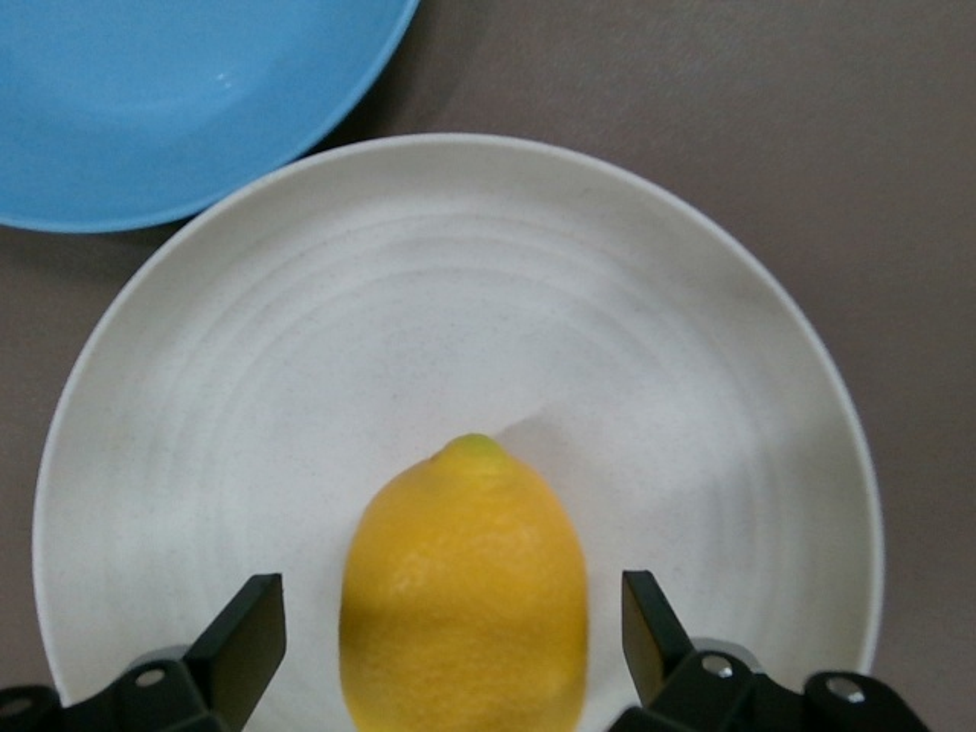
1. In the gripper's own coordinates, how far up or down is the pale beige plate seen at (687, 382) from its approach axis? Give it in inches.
Up 2.2 in
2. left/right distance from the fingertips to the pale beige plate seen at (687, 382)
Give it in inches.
Right 2.6 in
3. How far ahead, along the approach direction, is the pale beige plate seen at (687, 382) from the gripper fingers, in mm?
10 mm
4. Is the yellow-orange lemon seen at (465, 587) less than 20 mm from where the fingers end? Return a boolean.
False
